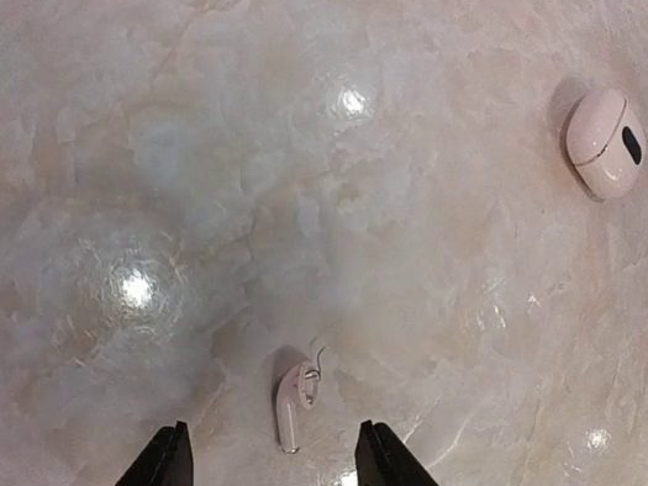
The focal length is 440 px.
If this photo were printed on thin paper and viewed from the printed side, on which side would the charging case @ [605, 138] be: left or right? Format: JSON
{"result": "right"}

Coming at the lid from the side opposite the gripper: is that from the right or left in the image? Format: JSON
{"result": "right"}

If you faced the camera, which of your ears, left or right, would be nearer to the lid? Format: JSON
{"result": "left"}

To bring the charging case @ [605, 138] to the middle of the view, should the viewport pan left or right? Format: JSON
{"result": "right"}

